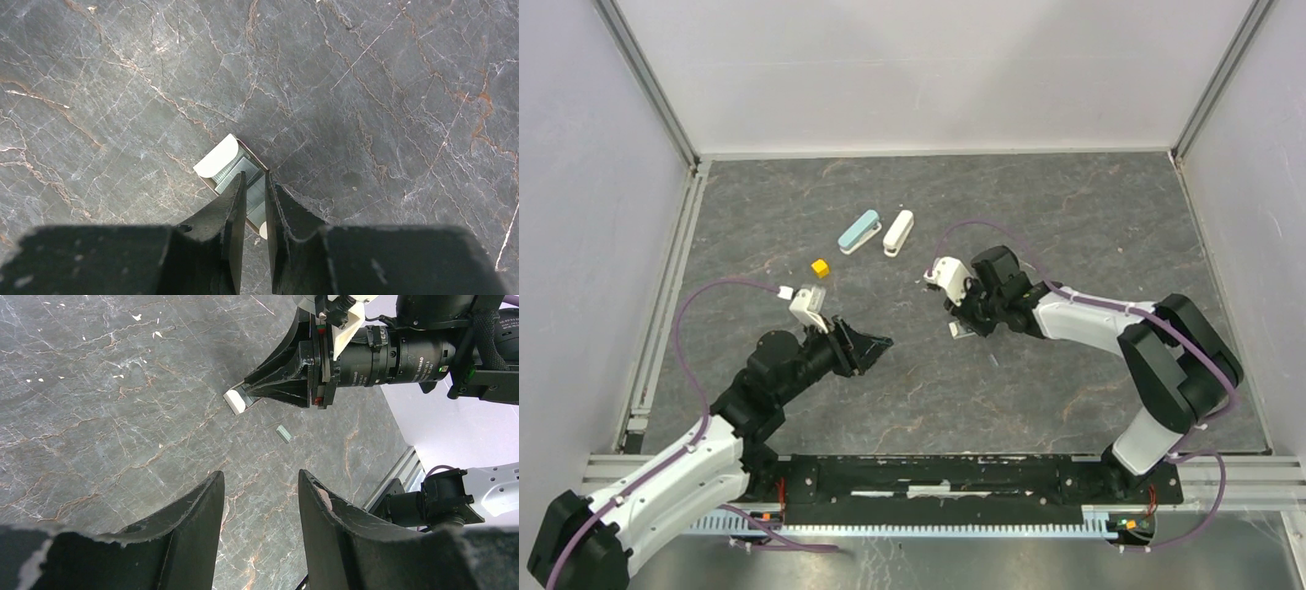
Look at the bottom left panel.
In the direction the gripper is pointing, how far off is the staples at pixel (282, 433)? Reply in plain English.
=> Around 17.3 cm forward.
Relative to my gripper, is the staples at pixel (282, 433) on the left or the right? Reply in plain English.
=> Looks like right.
